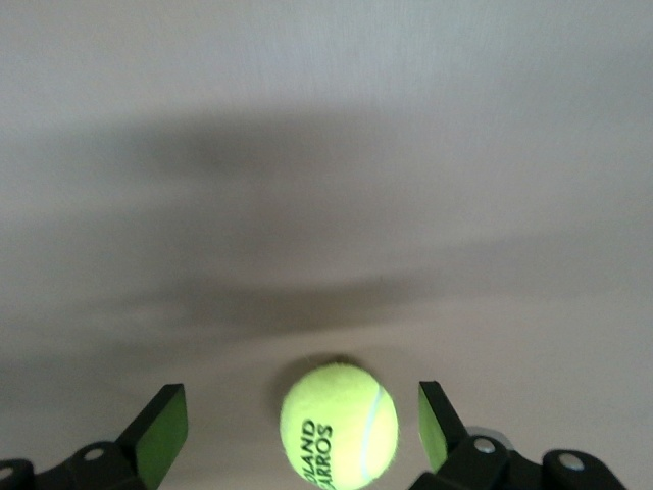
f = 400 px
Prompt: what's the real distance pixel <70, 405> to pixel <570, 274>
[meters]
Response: 0.330 m or so.

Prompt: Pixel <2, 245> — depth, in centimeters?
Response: Looks like 21.9 cm.

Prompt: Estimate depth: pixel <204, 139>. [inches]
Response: 7.9 in.

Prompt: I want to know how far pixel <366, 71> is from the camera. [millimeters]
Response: Depth: 191 mm.

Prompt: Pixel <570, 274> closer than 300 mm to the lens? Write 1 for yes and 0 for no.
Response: 1

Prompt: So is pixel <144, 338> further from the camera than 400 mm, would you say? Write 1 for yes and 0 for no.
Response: 0

